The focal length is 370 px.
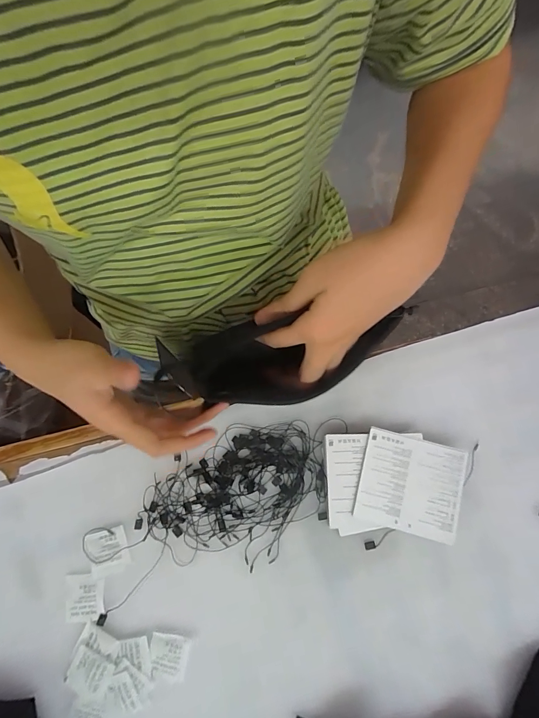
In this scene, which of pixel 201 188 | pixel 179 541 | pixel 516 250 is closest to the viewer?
pixel 201 188

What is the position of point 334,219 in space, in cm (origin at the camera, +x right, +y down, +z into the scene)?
(7.2, -15.5, 40.8)

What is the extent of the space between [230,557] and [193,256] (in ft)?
0.969

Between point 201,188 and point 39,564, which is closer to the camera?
point 201,188

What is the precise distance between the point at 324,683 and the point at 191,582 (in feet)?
0.514

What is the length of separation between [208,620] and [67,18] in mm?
458

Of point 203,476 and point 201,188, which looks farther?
point 203,476

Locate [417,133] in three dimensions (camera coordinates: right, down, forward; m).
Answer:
(0.126, -0.193, 0.314)

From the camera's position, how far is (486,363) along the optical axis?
0.411m

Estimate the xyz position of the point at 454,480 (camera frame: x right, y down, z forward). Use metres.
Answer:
(0.186, 0.122, 0.369)

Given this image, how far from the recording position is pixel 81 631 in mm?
360

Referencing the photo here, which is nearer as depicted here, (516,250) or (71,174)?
(71,174)

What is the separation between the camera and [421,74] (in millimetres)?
284

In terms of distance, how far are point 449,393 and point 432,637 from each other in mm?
239

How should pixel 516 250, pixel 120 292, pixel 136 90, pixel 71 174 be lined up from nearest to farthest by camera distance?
pixel 136 90 → pixel 71 174 → pixel 120 292 → pixel 516 250

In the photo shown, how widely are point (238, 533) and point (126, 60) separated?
0.382 meters

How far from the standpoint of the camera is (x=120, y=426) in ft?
0.874

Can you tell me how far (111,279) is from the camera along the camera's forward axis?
33.0 centimetres

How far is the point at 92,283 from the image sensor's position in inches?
13.36

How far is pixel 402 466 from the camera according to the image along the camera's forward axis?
37.4 centimetres

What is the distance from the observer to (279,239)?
12.05 inches

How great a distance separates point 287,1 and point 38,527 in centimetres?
48.4

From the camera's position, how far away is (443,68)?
28.0 cm
